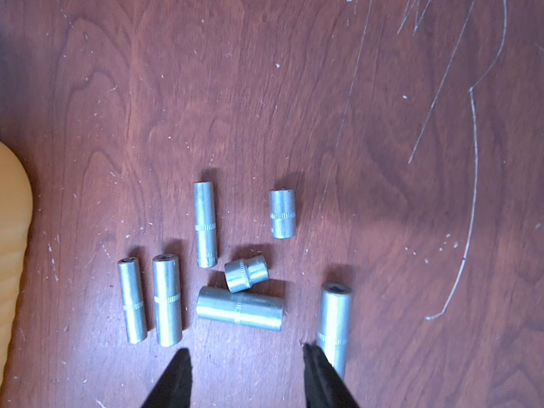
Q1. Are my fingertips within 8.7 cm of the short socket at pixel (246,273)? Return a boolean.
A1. true

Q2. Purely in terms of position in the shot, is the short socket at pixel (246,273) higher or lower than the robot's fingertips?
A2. higher

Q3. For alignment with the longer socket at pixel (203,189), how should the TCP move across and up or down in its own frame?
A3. left by 2.9 cm, then up by 2.1 cm

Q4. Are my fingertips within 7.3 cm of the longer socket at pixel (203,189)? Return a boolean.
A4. false

